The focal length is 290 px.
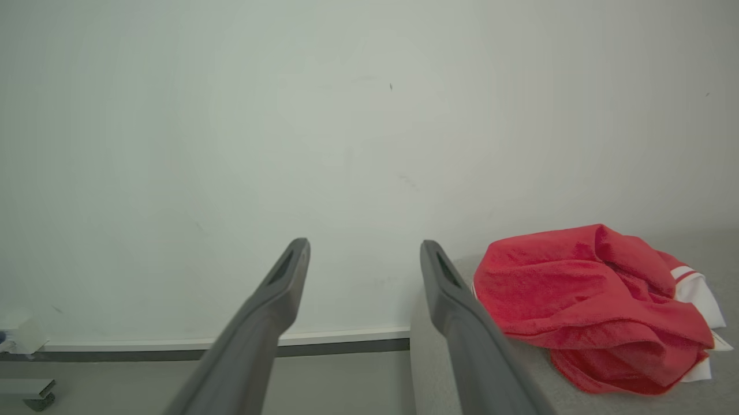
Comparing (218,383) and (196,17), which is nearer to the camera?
(218,383)

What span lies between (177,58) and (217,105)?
92 millimetres

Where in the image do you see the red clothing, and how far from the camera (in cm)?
(588,305), 20.8 cm

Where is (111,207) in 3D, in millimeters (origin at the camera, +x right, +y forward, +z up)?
(-526, 564, 48)

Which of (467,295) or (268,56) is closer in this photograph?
(467,295)

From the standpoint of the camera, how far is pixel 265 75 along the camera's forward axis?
1.510ft

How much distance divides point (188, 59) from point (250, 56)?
4.15 inches

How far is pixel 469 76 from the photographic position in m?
0.453

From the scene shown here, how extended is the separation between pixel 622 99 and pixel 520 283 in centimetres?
44.3

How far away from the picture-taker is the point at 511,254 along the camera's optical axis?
0.275 m

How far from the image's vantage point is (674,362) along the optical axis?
175 mm

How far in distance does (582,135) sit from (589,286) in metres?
0.393

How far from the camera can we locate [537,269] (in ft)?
0.815

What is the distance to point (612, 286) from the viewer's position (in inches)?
8.37

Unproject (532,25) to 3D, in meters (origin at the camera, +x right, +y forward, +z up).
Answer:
(0.254, 0.419, 0.317)

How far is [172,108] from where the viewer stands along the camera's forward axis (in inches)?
19.01

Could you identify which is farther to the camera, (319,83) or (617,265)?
(319,83)

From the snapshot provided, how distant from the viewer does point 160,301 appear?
663mm
